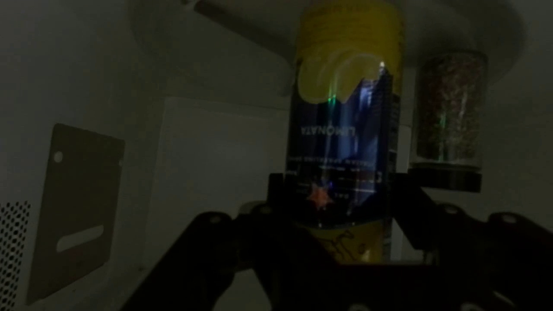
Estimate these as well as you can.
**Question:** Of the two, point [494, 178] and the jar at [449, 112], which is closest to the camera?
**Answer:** jar at [449, 112]

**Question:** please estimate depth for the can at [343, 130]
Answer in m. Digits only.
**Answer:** 0.14

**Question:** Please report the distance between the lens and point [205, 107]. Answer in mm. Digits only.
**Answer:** 425

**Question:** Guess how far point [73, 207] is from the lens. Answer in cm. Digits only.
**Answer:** 24

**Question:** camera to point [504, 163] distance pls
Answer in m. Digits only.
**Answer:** 0.28

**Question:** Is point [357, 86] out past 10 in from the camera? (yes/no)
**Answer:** No

